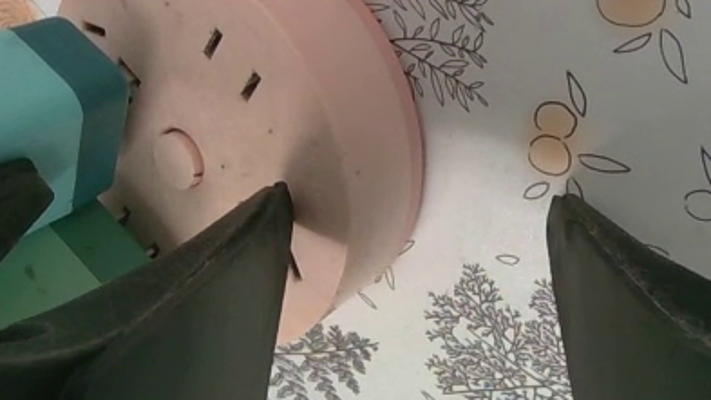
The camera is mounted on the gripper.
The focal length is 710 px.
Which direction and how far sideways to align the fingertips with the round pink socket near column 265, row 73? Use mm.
From here, 31mm left.
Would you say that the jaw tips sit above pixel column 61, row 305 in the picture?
Yes.
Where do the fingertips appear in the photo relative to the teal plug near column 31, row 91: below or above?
The fingertips appear below the teal plug near column 31, row 91 in the photo.
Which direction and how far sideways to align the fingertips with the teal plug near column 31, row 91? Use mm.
From here, 75mm left.
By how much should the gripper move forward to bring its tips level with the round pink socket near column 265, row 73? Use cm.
1.8cm or so.
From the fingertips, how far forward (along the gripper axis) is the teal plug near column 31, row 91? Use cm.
Still 1.0cm.
